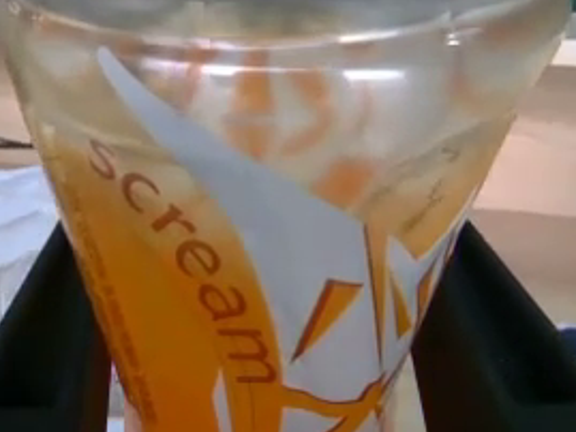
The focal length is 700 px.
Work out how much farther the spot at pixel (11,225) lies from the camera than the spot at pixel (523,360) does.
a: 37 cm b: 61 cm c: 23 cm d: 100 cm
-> a
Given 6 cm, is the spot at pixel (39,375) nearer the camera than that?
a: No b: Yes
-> a
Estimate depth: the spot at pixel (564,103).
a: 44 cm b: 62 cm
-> b
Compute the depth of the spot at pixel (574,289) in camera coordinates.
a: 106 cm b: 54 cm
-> b
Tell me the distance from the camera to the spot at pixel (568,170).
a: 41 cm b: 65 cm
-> b
